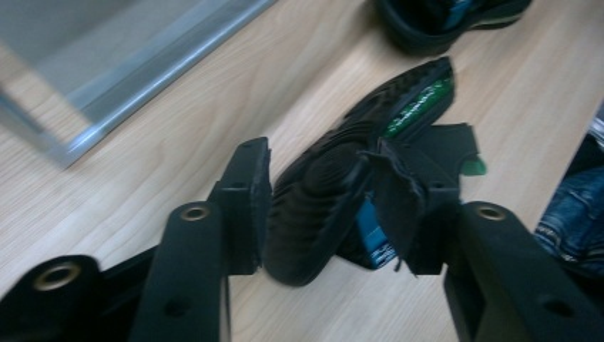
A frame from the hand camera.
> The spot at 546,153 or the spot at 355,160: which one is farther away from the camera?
the spot at 546,153
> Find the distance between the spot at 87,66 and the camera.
approx. 0.24 metres
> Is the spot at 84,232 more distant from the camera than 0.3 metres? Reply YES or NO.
NO
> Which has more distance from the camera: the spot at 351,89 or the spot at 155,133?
the spot at 351,89
